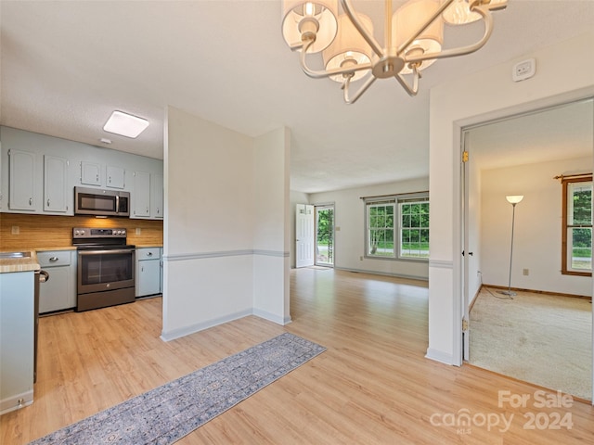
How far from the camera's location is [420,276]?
5.81m

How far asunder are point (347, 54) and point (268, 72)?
38.7 inches

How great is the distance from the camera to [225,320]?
3.05 metres

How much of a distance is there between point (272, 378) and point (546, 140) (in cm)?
460

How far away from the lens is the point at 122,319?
3162 millimetres

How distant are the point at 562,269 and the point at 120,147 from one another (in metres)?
7.63

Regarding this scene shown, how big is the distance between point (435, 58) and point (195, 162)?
2.50m

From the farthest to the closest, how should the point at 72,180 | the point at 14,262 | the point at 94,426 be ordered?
the point at 72,180, the point at 14,262, the point at 94,426

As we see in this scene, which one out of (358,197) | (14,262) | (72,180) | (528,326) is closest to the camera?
(14,262)

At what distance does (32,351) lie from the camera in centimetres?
165

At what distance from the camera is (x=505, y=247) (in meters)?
4.86

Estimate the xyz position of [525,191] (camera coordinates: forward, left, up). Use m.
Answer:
(4.66, -4.31, 0.59)

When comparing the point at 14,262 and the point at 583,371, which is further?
the point at 583,371

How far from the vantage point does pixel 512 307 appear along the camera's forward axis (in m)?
3.71

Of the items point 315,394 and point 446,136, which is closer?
point 315,394

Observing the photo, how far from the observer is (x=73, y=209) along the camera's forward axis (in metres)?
3.57

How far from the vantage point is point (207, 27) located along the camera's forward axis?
1.58 m

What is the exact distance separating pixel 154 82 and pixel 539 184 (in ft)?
20.2

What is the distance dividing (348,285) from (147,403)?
417cm

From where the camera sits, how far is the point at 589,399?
5.54ft

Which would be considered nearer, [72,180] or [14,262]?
[14,262]

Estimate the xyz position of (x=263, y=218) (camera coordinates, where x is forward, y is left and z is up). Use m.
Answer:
(3.30, 0.45, 0.06)

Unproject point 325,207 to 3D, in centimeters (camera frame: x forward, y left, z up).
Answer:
(801, -92, 50)
